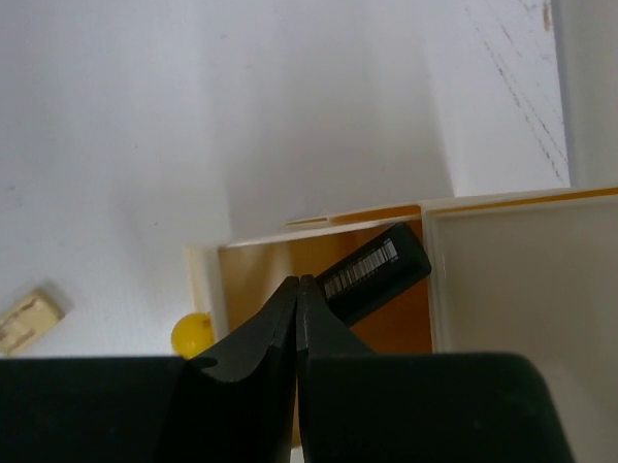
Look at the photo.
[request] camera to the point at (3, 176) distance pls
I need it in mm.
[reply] About 232 millimeters
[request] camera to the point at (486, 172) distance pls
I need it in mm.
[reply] About 377 millimeters
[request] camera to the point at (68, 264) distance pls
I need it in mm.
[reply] About 243 millimeters
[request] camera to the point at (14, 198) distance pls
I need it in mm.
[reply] About 233 millimeters
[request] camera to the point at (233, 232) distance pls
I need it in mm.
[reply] About 282 millimeters
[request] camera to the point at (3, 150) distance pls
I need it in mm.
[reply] About 232 millimeters
